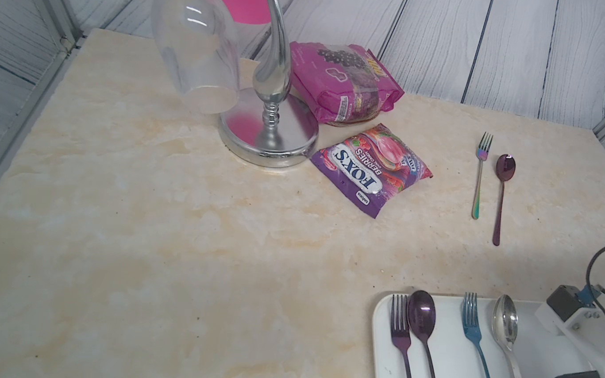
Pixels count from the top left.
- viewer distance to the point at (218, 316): 31.2 cm
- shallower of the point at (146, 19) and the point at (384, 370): the point at (384, 370)
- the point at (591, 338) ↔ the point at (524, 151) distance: 43.3 cm
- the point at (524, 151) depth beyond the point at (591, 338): 33.0 cm
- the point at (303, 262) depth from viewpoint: 35.7 cm
